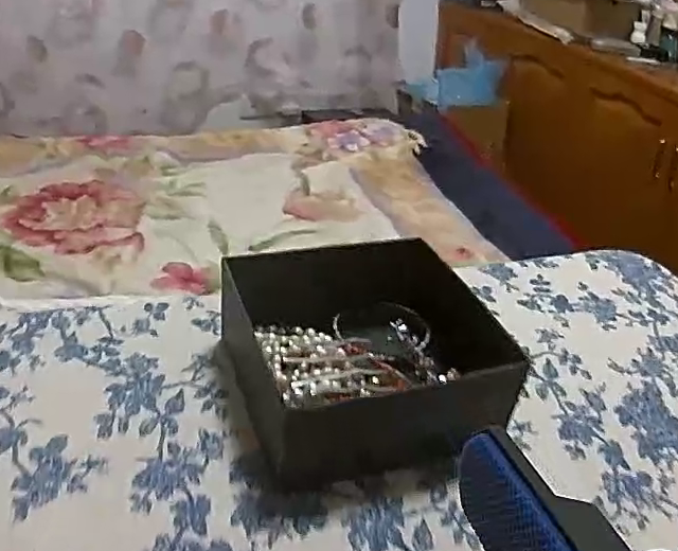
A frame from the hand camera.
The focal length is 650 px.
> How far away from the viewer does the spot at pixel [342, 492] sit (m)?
About 0.304 metres
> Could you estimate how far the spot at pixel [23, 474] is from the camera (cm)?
About 28.1 centimetres
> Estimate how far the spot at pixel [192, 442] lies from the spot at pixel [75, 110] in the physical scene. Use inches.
About 75.7 inches
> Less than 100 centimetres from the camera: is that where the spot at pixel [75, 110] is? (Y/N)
N
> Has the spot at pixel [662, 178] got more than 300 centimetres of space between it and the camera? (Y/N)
N
